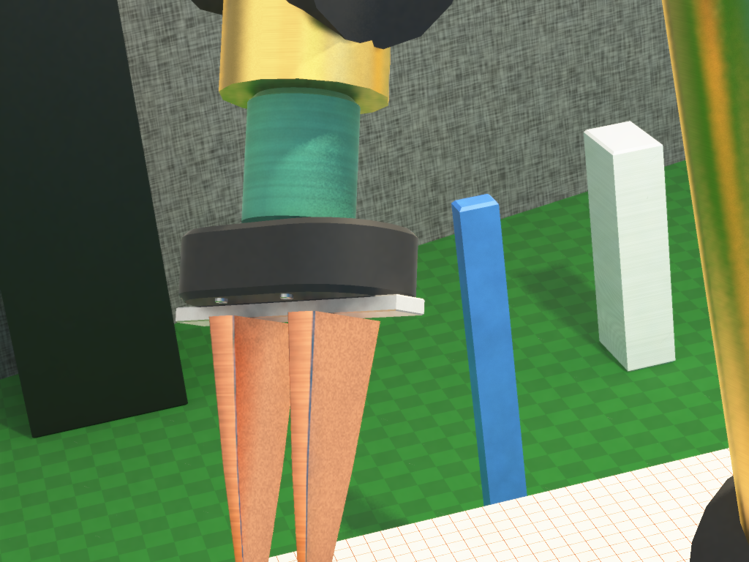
**I want to know how far the spot at pixel (209,238) is from the camera. [millimetres] No need to be exact.**
695 millimeters

**I want to know how far the spot at pixel (609,152) is from the camera. [millimetres] No need to be exact.**
2868 millimeters

**I want to know how far the spot at pixel (724,522) is from the camera. [millimetres] No need to be exact.**
920 millimeters

**I want to know how far the spot at pixel (736,560) is from the camera. [millimetres] No need to be exact.**
909 millimeters

